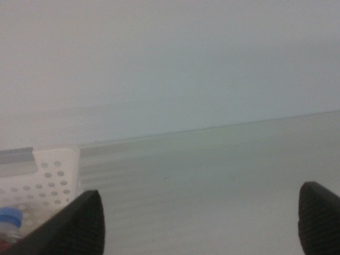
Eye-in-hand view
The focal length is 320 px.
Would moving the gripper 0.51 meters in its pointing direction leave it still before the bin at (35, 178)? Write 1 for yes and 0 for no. 0
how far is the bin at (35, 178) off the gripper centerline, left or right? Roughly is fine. Left 20 centimeters.
